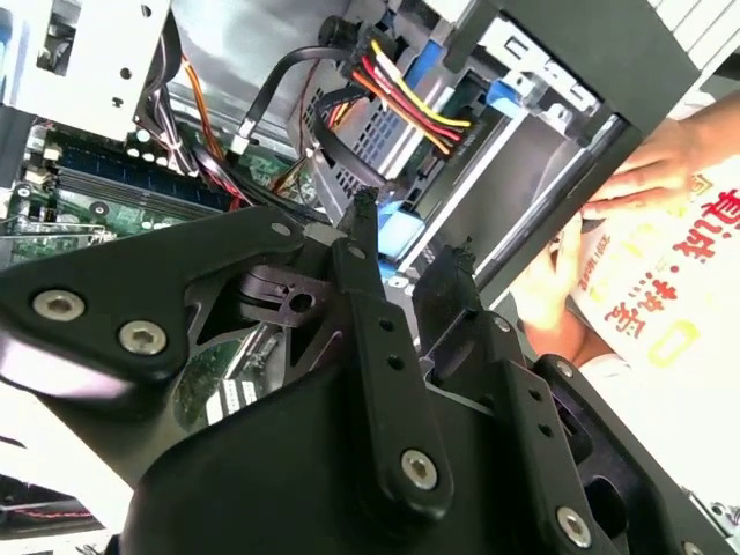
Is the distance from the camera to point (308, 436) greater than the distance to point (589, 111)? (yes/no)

No

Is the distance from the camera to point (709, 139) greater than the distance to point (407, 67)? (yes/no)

Yes

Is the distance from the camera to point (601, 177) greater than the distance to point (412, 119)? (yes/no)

Yes

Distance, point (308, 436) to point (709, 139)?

59.3 centimeters

